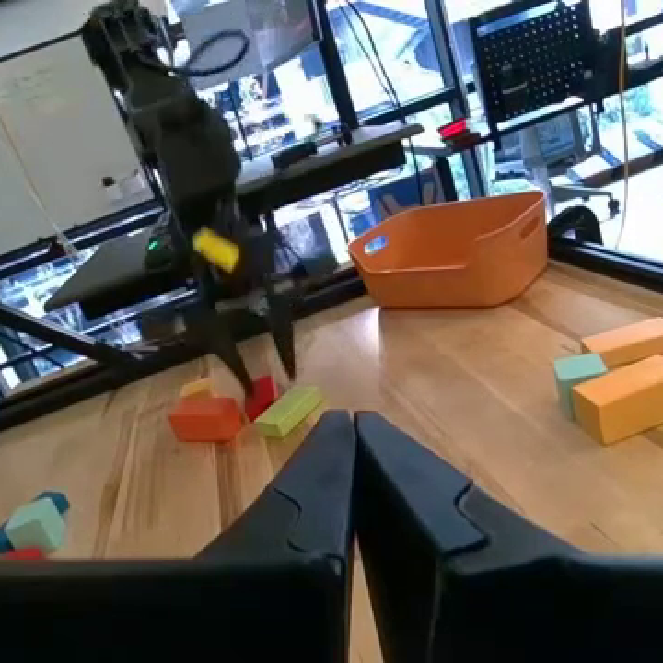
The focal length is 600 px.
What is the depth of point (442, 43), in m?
3.483
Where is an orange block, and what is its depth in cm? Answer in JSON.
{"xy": [639, 396], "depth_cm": 35.2}
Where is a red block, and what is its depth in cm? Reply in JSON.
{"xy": [205, 420], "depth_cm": 52.3}
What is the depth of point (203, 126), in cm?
45.3
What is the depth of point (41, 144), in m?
3.023
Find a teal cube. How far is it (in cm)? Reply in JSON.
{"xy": [34, 527], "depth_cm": 44.3}
